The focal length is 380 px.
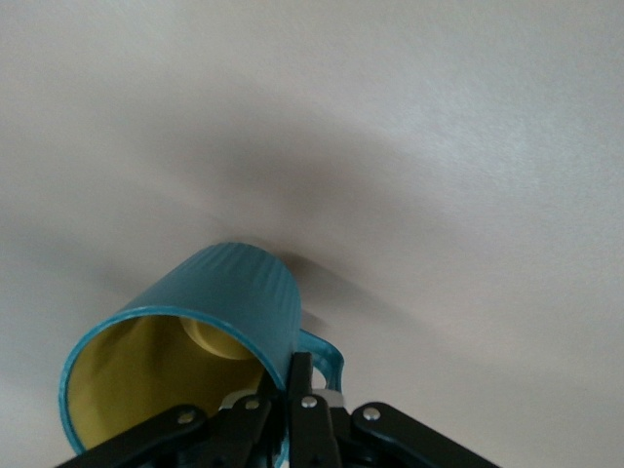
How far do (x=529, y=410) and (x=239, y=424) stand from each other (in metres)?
0.211

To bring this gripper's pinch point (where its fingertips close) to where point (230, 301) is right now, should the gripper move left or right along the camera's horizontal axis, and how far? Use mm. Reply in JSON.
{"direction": "left", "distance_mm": 21}

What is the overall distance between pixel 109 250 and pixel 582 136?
0.287 meters

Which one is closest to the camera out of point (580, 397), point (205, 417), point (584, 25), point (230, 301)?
point (205, 417)

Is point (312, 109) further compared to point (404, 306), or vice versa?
point (404, 306)

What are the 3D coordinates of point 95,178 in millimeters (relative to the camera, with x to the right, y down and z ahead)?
(-140, -36, 238)

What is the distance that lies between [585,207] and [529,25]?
0.099 meters

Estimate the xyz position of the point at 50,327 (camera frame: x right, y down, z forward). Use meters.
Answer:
(-0.192, 0.067, 0.272)

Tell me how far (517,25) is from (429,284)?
14.3 cm

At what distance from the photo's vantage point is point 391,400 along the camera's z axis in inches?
9.72

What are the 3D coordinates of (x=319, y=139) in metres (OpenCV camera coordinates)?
(0.003, -0.054, 0.213)

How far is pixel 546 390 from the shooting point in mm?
230

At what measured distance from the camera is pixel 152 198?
23.6 cm

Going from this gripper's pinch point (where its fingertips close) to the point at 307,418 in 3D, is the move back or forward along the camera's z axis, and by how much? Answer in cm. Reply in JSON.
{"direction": "back", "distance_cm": 5.6}

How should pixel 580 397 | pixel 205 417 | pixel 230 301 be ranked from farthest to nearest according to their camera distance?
pixel 580 397 > pixel 230 301 > pixel 205 417

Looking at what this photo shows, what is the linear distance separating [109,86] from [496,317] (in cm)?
26.8

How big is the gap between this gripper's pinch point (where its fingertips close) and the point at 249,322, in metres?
0.042

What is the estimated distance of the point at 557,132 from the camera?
0.640ft

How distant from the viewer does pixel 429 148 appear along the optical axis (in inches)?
8.12

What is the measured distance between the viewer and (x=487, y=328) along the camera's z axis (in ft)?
0.742

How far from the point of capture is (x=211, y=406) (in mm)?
192

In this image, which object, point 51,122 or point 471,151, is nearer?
point 471,151

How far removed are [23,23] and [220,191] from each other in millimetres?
150

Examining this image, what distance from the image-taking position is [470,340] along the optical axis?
0.753 feet

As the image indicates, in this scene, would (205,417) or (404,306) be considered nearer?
(205,417)

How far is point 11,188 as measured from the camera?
0.248 m

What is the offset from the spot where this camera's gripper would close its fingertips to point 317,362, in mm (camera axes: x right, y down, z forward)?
(12, 8, 37)
